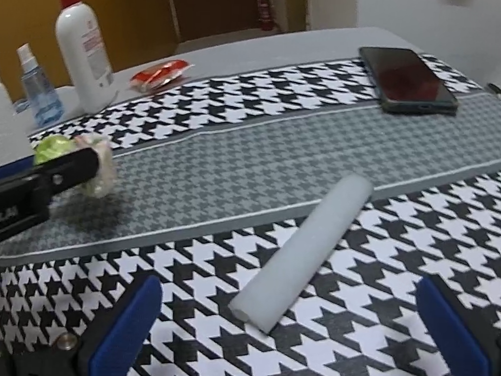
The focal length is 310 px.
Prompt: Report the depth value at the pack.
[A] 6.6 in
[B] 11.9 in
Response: [A]

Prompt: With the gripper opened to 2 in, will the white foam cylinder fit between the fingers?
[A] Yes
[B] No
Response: [A]

